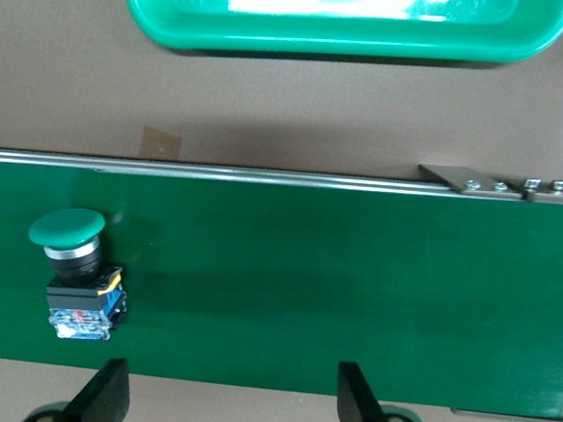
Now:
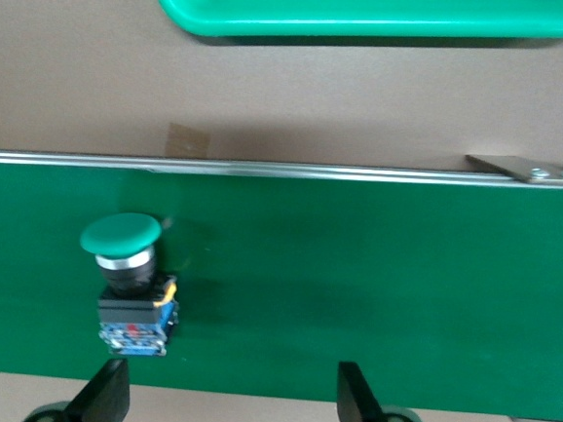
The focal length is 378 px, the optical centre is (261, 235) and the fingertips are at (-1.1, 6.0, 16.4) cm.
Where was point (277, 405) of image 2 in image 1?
[242, 394]
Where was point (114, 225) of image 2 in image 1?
[60, 219]
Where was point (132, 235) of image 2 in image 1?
[76, 229]
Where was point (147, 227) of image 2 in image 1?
[91, 222]
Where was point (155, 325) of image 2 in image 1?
[99, 311]
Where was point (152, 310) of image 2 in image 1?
[96, 298]
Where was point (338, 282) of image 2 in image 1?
[290, 278]
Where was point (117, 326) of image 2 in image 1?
[65, 312]
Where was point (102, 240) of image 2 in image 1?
[48, 232]
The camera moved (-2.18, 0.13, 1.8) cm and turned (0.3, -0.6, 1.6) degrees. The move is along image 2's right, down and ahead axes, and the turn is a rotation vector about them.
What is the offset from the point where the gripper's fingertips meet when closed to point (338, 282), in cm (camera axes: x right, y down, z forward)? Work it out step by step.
In image 1: (290, 278)
Lens distortion: small
Corrected for the turn = (290, 278) rotated by (-0.3, 0.6, -1.6) degrees = (295, 279)
Disparity in x = 295 - 338 = -43 px
Pixels from centre = 295 - 261 = 34 px
Depth = (focal length × move right - pixels from centre × move ahead) / disparity = (378 × (-2.18) - 34 × 1.8) / (-43) = (-824.04 - 61.2) / (-43) = -885.24 / (-43) = 20.6 cm
Right of the camera = (x - centre x) × depth / focal length = (338 - 261) × 20.6 / 378 = 4.2 cm
Down from the camera = (y - centre y) × depth / focal length = (282 - 235) × 20.6 / 378 = 2.6 cm
Offset = (right, down, depth) - fingertips = (4.2, 2.6, 20.6) - (-1.1, 6.0, 16.4) = (5.3, -3.4, 4.2) cm
Between the fingers? no
